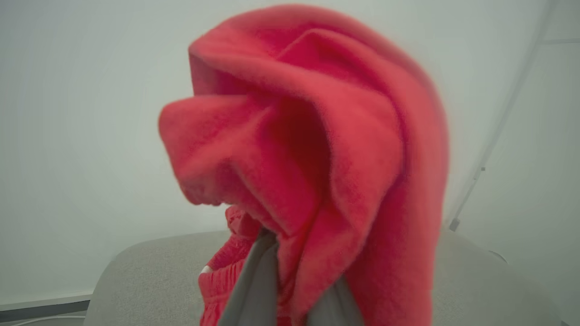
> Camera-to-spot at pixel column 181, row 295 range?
Somewhere near 360 millimetres.
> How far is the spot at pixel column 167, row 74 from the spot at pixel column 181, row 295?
approx 458 millimetres
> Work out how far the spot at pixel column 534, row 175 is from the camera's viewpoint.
Estimated at 699 millimetres.
